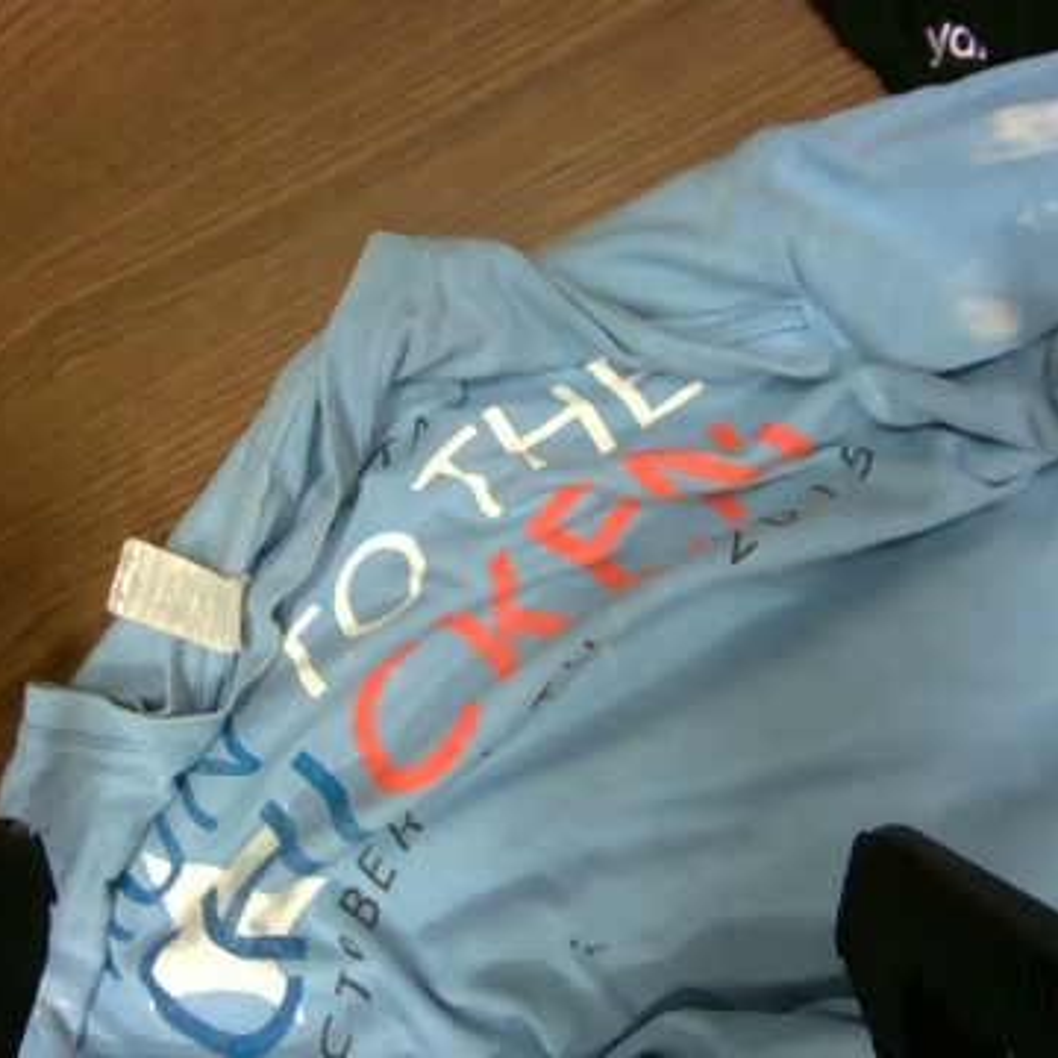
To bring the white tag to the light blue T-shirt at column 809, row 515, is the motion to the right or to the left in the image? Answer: Right.
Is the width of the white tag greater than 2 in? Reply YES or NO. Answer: NO.
